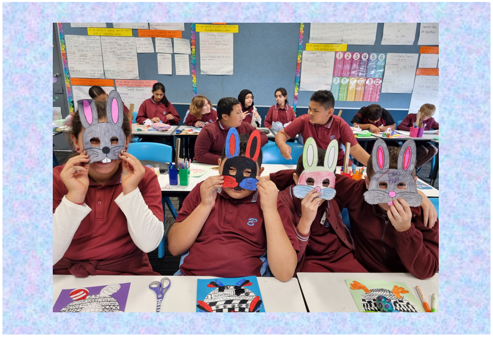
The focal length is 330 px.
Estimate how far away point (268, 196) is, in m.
1.20
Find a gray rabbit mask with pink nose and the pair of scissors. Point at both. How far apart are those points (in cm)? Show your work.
Gray rabbit mask with pink nose: pixel (393, 176), depth ≈ 111.9 cm
Pair of scissors: pixel (159, 290), depth ≈ 103.7 cm
Gap across the image ≈ 84.3 cm
Depth gap = 111.9 - 103.7 = 8.2 cm
Straight-line distance = √(gap across the image² + depth gap²) = √(84.3² + 8.2²) = 84.7 cm
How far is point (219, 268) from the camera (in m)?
1.18
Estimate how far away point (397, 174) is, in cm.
111.7
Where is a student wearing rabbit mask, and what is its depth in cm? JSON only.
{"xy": [103, 199], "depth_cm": 119.5}
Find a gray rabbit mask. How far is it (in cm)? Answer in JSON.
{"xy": [102, 129], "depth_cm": 111.4}
